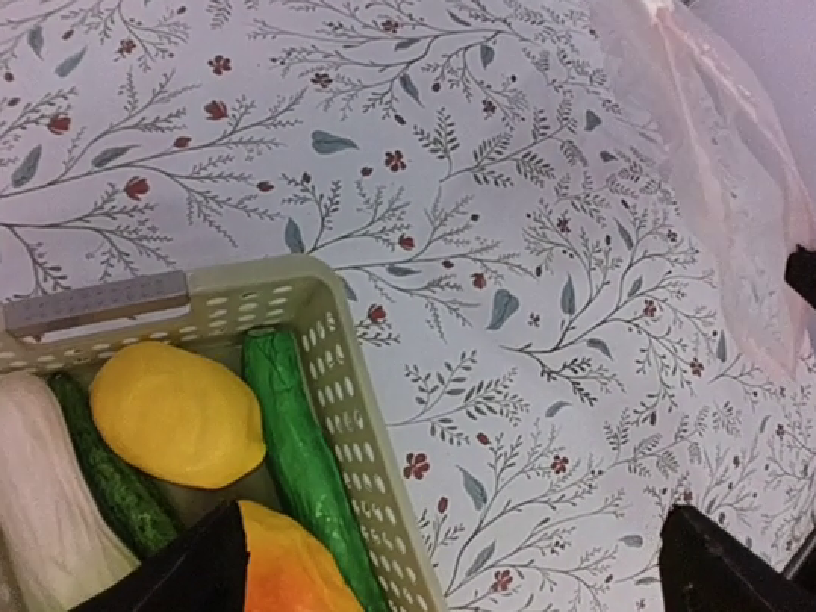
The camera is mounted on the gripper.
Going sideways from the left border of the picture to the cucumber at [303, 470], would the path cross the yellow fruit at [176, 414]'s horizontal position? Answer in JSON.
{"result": "yes"}
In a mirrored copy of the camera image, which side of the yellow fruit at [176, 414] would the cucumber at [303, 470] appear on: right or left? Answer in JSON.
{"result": "left"}
